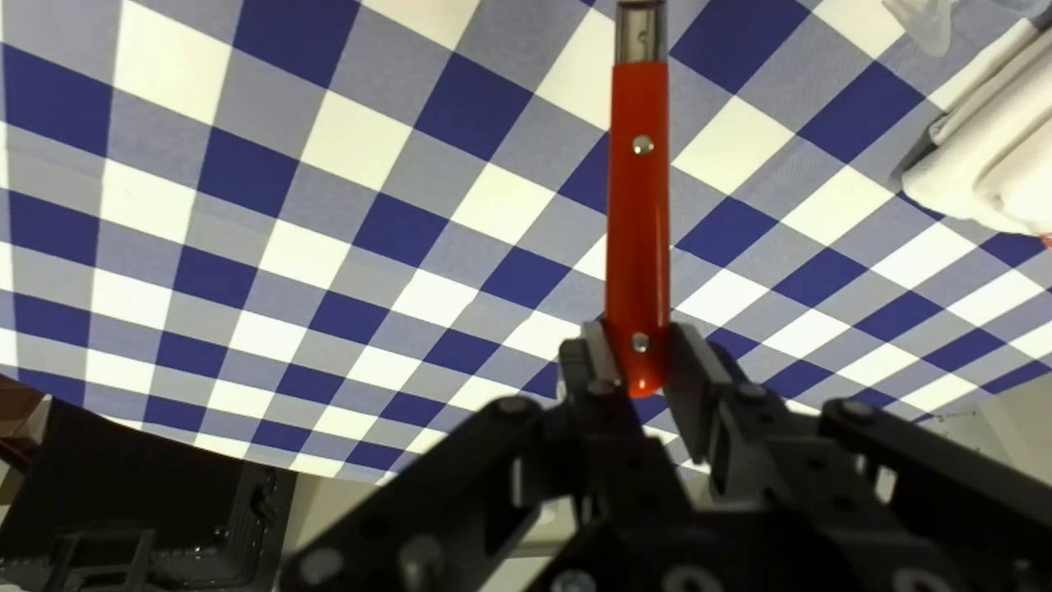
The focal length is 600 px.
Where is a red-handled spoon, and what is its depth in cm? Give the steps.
Position in the image: (639, 201)
Opposite edges: (607, 199), (669, 199)
Apparent span = 669 - 607 = 62 px
Real span ≈ 1.6 cm
Depth = focal length * real span / apparent span = 600 * 1.6 / 62 = 15.5 cm
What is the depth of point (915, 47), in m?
0.261
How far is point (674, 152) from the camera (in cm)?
29.8
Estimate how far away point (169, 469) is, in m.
1.123
